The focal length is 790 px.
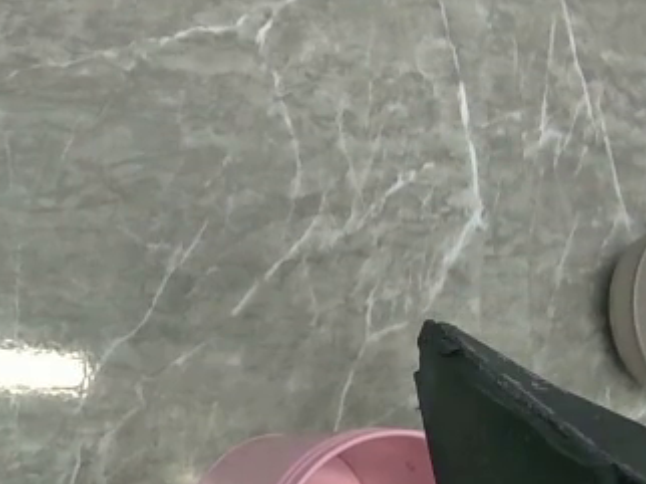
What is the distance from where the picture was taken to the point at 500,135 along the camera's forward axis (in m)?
0.547

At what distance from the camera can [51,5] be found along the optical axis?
1.514 feet

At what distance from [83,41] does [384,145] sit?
0.200m

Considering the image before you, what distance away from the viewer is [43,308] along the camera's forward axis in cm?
41.8

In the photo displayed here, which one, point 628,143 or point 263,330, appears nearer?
point 263,330

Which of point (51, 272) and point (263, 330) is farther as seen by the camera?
point (263, 330)

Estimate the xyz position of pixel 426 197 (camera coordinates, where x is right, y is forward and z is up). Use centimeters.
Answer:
(6.5, 51.6, 2.8)

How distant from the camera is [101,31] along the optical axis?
0.469 meters

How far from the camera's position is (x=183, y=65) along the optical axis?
0.481 metres

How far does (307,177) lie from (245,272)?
0.241 ft

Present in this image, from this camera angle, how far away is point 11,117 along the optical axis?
0.437 meters

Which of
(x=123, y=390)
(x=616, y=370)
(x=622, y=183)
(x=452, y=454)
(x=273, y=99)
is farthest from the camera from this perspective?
(x=622, y=183)

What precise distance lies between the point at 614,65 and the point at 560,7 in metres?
0.057

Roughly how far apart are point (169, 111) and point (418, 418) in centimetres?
23.7

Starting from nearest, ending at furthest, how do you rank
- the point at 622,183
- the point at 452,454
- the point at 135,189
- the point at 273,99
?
the point at 452,454
the point at 135,189
the point at 273,99
the point at 622,183

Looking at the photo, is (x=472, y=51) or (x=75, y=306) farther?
(x=472, y=51)

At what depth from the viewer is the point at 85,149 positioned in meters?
0.447

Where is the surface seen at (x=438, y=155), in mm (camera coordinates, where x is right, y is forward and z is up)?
(74, 527, 56)

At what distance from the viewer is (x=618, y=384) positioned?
1.739 feet

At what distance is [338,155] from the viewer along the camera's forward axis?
0.502 m

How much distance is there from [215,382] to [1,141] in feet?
0.606

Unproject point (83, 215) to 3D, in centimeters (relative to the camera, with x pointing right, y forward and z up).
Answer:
(-13.7, 43.8, 1.5)

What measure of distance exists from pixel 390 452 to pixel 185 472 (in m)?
0.122
